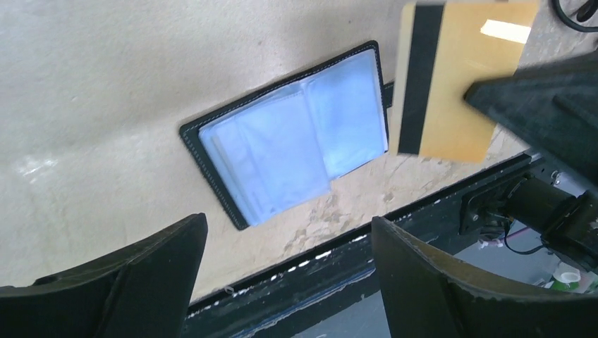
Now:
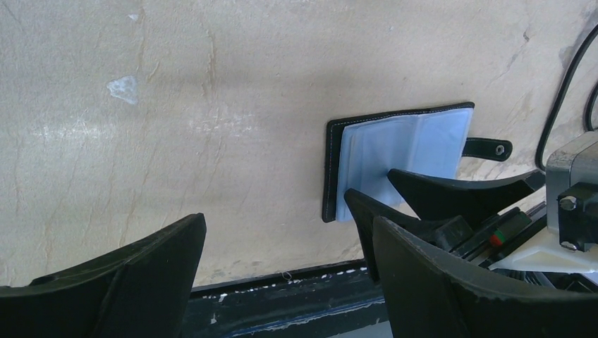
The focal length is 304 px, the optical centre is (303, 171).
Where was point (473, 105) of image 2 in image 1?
[376, 44]
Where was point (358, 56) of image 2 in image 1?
[175, 39]
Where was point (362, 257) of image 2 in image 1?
[312, 246]
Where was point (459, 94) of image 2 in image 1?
[351, 36]
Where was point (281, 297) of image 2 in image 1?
[232, 310]
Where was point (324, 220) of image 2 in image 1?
[239, 228]
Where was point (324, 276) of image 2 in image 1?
[273, 277]
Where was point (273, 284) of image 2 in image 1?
[216, 302]
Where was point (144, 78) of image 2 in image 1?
out of view
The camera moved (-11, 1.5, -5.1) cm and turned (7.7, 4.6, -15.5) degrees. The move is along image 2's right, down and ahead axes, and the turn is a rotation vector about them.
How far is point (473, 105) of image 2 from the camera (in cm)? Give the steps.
Same point in image 1: (376, 44)
Lens distortion: small
With the camera's turn undone = (376, 44) rotated by (-7.7, -4.6, 15.5) degrees = (372, 110)
Disparity in x = 372 − 473 = -101 px
Pixels from centre = 372 − 303 = 69 px
Depth = (focal length × move right − pixels from centre × move ahead) ÷ disparity = (304 × (-11) − 69 × (-5.1)) ÷ (-101) = (-3344 − (-351.9)) ÷ (-101) = -2992.1 ÷ (-101) = 29.6 cm
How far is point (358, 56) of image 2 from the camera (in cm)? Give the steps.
Same point in image 1: (175, 39)
Lens distortion: small
With the camera's turn undone = (175, 39) rotated by (-7.7, -4.6, 15.5) degrees = (188, 50)
Disparity in x = 188 − 358 = -170 px
Pixels from centre = 188 − 303 = -115 px
Depth = (focal length × move right − pixels from centre × move ahead) ÷ disparity = (304 × (-11) − (-115) × (-5.1)) ÷ (-170) = (-3344 − 586.5) ÷ (-170) = -3930.5 ÷ (-170) = 23.1 cm
